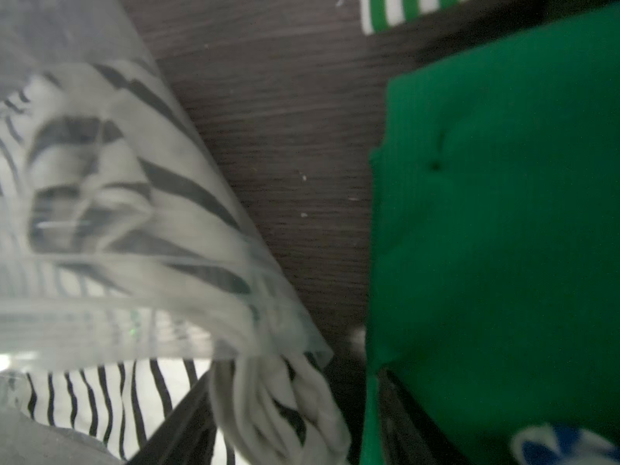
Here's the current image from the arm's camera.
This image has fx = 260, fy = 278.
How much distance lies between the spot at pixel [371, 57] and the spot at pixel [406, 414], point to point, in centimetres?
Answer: Around 10.6 centimetres, point to point.
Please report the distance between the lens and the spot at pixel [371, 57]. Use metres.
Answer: 0.091 metres.
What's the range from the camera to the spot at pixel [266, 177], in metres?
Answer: 0.112 metres from the camera.
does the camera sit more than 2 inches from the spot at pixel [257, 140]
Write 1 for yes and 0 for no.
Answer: 1
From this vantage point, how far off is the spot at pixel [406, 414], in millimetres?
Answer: 75 millimetres from the camera.
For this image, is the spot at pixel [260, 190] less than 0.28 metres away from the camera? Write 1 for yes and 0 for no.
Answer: 1
